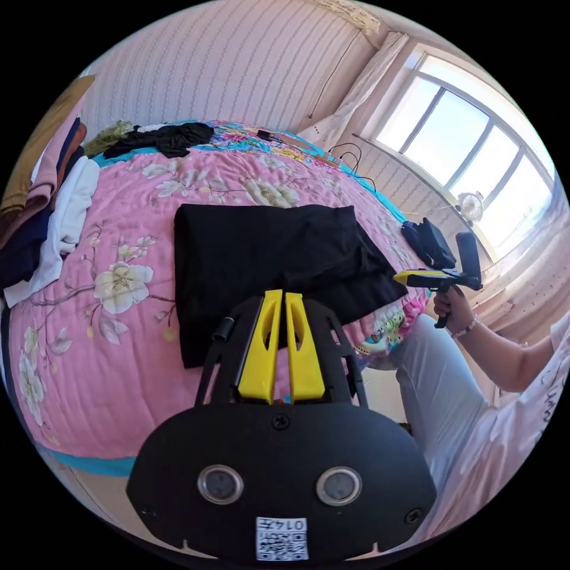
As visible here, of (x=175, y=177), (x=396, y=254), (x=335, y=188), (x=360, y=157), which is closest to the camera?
(x=175, y=177)

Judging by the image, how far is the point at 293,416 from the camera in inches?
1.87

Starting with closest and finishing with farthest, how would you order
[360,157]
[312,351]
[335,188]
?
1. [312,351]
2. [335,188]
3. [360,157]

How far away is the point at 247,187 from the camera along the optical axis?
0.425 m

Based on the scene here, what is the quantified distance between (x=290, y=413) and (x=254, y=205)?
0.400 meters

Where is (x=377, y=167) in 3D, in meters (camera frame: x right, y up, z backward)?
(1.015, 1.374, -1.395)

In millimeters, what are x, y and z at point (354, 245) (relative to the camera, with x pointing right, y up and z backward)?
(174, 118, -403)

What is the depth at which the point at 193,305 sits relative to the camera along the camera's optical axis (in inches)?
7.87

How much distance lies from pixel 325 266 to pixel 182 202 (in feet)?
1.155

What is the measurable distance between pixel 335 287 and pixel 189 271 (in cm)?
25.3

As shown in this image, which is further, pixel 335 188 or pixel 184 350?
pixel 335 188

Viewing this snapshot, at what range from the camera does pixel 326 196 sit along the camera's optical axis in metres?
0.565

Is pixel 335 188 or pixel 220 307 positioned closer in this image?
pixel 220 307

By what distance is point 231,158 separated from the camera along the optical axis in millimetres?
479

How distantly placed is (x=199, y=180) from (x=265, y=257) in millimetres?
342

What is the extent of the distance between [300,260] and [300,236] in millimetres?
71

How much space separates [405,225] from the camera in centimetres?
67.6

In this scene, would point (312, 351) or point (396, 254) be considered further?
point (396, 254)

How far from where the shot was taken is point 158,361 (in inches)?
6.14

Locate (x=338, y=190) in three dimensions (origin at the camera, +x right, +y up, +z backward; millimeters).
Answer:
(231, 455, -655)

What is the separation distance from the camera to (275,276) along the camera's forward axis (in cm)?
27.3

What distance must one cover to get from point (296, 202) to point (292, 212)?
9.7cm

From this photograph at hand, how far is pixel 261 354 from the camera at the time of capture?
0.247ft
